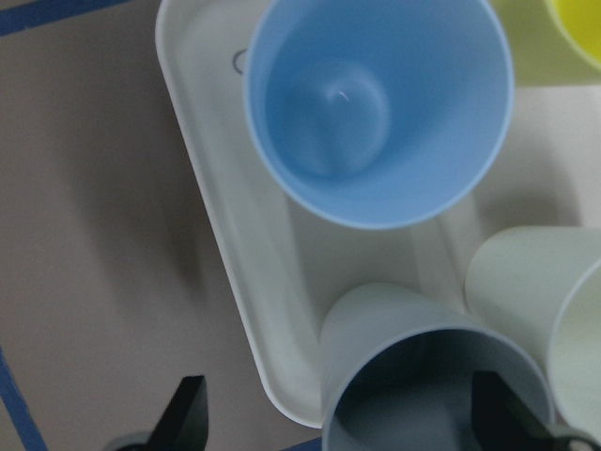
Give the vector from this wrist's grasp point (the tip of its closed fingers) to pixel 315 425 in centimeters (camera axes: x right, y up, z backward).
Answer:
(-0.6, -4.1, -5.6)

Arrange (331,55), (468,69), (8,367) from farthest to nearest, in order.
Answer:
(8,367), (331,55), (468,69)

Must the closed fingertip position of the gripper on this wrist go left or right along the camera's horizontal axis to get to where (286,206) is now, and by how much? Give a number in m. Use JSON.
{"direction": "left", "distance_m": 0.020}

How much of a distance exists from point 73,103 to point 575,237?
0.681 ft

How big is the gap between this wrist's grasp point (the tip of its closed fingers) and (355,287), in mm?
60

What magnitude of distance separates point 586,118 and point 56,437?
297 mm

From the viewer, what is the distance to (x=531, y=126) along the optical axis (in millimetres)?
207

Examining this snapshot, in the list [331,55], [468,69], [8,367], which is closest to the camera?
[468,69]

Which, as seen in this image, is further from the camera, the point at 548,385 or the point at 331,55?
the point at 331,55

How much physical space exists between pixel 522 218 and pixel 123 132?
0.192 meters

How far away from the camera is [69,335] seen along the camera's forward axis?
0.202m

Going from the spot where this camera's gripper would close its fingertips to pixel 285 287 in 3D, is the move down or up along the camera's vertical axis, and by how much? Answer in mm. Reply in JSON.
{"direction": "up", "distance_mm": 29}

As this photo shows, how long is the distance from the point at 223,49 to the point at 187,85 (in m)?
0.022

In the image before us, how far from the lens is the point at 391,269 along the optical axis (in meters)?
0.212

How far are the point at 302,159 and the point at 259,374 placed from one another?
0.349ft

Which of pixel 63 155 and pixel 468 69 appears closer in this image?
pixel 468 69

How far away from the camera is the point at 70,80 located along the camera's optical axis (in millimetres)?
184

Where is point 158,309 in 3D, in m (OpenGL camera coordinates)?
(-0.068, -0.039, -0.204)

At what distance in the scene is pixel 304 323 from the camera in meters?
0.211

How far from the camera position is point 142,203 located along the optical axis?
0.196 metres

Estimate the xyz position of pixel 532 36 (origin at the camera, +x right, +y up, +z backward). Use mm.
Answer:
(70, 58, -131)

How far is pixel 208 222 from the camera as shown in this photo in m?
0.201

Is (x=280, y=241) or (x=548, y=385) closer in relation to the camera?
(x=548, y=385)

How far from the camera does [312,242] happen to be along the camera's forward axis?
20.6 centimetres

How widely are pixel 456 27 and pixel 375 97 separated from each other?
0.223ft

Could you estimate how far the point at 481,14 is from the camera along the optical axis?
0.117 meters

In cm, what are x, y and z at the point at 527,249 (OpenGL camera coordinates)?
(8.9, -0.9, -17.3)
